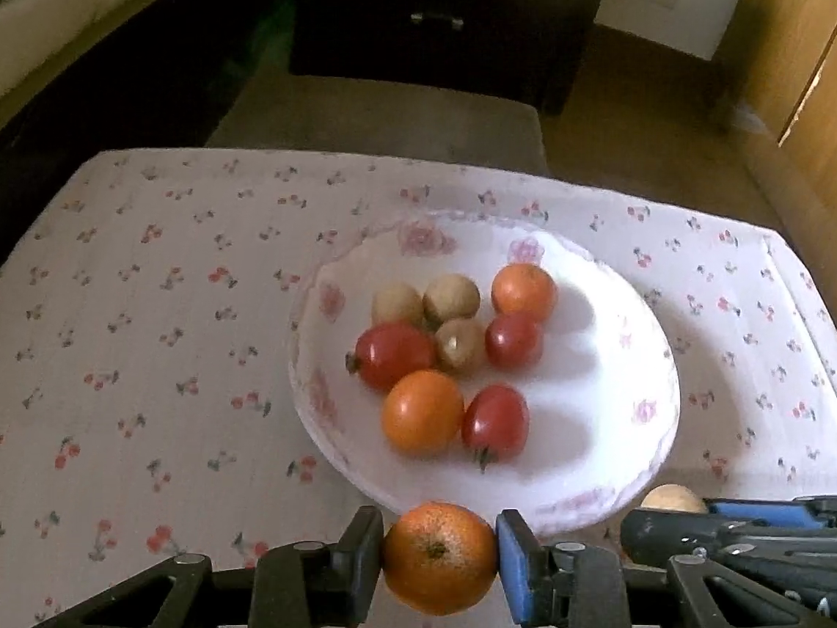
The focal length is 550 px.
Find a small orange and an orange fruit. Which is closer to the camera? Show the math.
Small orange: pixel (527, 289), depth ≈ 27.0 cm
Orange fruit: pixel (438, 550), depth ≈ 13.7 cm
Compare the depths: 13.7 < 27.0
Closer to the camera: orange fruit
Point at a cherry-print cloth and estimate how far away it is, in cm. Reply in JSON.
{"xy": [104, 421], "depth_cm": 22.5}
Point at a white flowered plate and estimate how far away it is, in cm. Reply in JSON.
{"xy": [601, 392], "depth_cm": 27.0}
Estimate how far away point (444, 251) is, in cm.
29.7
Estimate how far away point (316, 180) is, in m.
0.34
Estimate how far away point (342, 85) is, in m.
0.45
